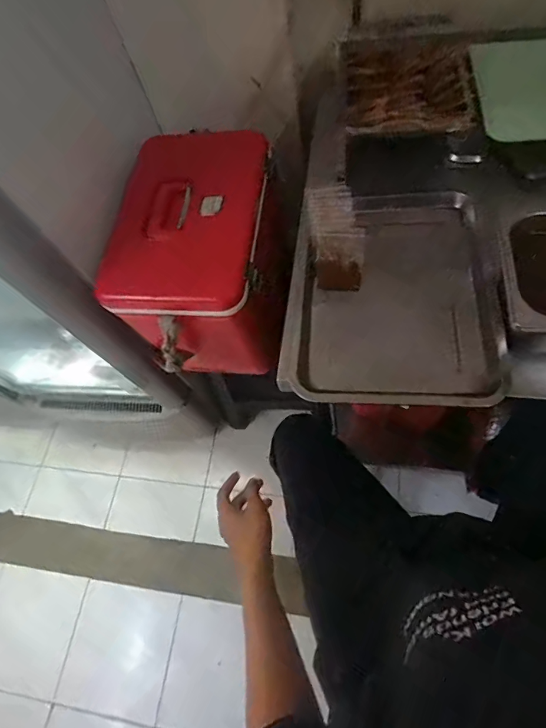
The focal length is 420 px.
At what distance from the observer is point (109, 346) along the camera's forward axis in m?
0.787

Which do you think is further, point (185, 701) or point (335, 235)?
point (185, 701)

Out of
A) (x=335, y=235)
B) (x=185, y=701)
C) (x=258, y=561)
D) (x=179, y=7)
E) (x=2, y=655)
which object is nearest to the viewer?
(x=258, y=561)

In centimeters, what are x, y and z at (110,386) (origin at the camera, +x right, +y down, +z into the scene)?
(-44.0, 5.8, 114.4)

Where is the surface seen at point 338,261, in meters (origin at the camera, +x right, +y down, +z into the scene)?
(0.095, -0.149, 0.594)

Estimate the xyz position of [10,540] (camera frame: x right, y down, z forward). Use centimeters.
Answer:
(-83.9, 56.5, 137.9)

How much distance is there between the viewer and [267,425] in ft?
4.271

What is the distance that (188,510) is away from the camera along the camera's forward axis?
1331 mm

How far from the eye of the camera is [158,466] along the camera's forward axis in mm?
1396

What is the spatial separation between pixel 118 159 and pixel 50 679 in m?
1.341

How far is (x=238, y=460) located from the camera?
52.92 inches

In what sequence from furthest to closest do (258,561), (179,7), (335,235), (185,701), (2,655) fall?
(2,655) → (185,701) → (179,7) → (335,235) → (258,561)

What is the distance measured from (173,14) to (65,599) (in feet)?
4.927

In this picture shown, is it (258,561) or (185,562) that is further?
(185,562)

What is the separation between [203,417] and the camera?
3.937 feet

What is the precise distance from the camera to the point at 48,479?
1438 mm

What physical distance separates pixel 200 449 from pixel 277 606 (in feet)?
3.061

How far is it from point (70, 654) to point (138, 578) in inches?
9.55

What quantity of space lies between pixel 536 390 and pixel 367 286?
0.251 m

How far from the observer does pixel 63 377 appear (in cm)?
115.0

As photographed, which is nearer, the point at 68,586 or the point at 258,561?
the point at 258,561

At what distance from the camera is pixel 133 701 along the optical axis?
1126 mm

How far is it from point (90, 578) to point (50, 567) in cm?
13.9
